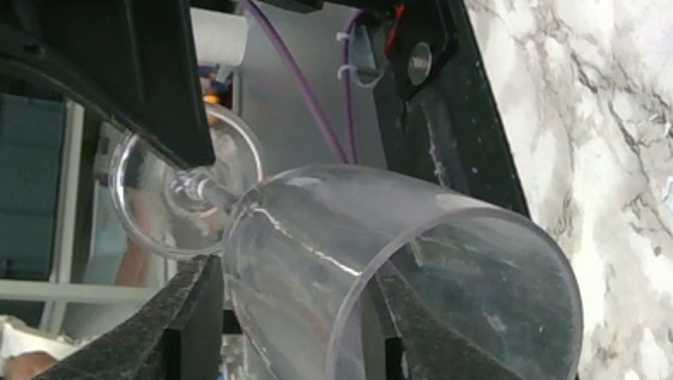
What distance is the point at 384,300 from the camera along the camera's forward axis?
113 millimetres

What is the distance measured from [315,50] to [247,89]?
0.226m

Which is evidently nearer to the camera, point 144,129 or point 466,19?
point 144,129

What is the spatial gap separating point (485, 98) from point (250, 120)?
49.0cm

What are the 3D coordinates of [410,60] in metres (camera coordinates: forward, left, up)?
(0.540, -0.053, 0.094)

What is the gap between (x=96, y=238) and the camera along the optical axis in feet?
7.118

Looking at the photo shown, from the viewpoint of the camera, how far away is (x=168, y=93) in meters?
0.300

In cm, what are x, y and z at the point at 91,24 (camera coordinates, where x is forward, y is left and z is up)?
(28.9, 9.6, 6.5)

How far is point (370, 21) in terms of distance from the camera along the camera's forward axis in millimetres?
620

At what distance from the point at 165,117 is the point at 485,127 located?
226mm

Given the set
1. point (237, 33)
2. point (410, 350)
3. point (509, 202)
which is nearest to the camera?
point (410, 350)

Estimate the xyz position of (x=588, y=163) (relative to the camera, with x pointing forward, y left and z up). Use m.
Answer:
(0.372, -0.125, 0.013)

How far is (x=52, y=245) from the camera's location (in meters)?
2.096

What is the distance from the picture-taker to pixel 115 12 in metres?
0.291

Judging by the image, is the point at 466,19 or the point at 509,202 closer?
the point at 509,202

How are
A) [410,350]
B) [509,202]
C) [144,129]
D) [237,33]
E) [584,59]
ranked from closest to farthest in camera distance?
[410,350] < [144,129] < [584,59] < [509,202] < [237,33]

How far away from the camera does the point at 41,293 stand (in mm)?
2011

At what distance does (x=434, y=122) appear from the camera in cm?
51.2

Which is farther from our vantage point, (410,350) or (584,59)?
(584,59)

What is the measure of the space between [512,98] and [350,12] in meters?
0.267

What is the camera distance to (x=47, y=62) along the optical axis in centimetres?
28.6

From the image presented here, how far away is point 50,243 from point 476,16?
1.877 meters

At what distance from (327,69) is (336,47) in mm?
24
